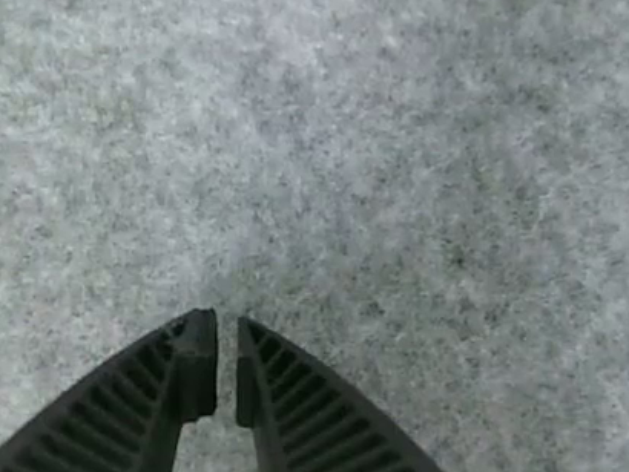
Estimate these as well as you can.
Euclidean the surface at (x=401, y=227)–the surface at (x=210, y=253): 4.0cm
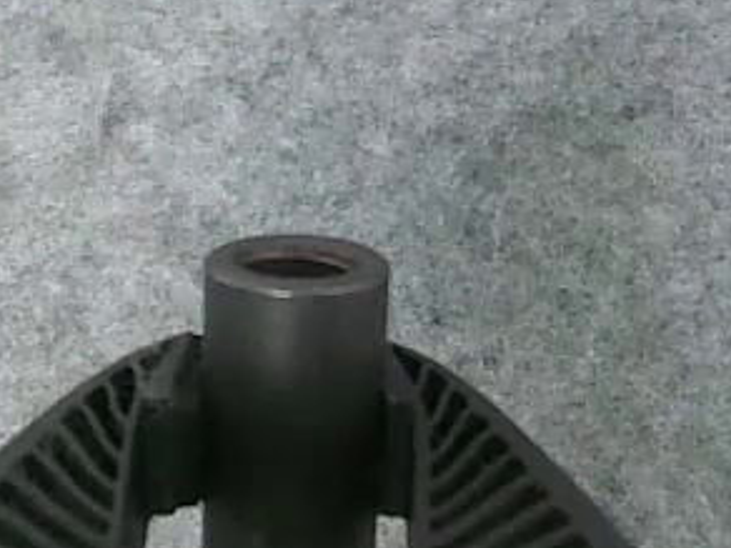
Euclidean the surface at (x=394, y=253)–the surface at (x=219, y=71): 5.6cm
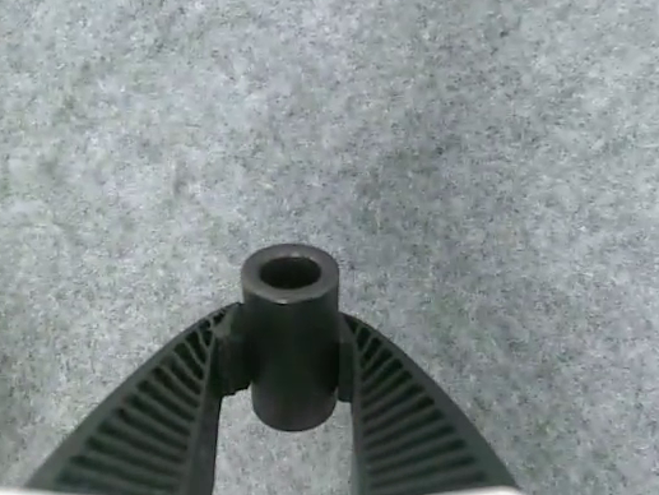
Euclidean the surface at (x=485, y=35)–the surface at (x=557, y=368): 13.1cm
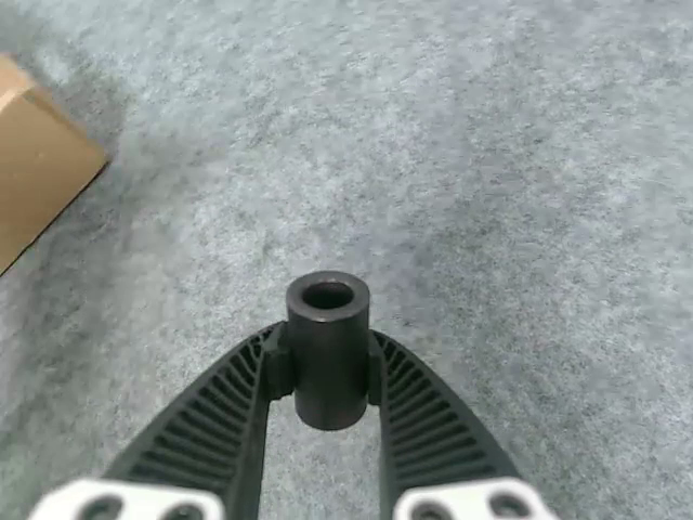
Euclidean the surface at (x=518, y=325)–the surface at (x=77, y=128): 25.1cm
